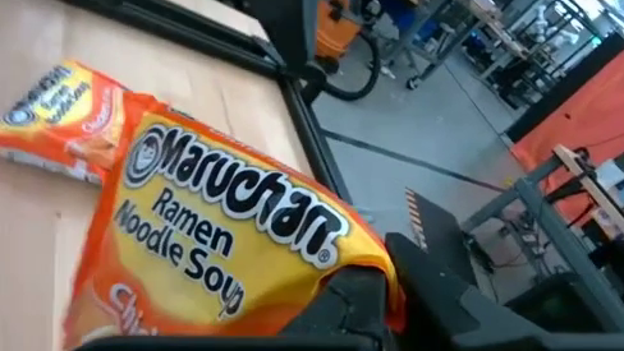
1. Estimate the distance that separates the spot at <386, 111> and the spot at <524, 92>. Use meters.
Taking depth into account, the spot at <386, 111> and the spot at <524, 92> are 2.783 m apart.
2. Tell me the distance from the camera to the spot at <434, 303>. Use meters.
The distance from the camera to the spot at <434, 303> is 0.066 m.
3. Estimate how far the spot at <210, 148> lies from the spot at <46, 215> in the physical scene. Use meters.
In the real scene, the spot at <46, 215> and the spot at <210, 148> are separated by 0.261 m, point to point.
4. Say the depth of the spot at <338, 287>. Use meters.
The spot at <338, 287> sits 0.073 m from the camera.
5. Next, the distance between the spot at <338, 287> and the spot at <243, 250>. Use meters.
Measured point to point, the spot at <338, 287> and the spot at <243, 250> are 0.036 m apart.
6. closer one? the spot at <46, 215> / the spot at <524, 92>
Of the spot at <46, 215> and the spot at <524, 92>, the one in front from the camera's view is the spot at <46, 215>.
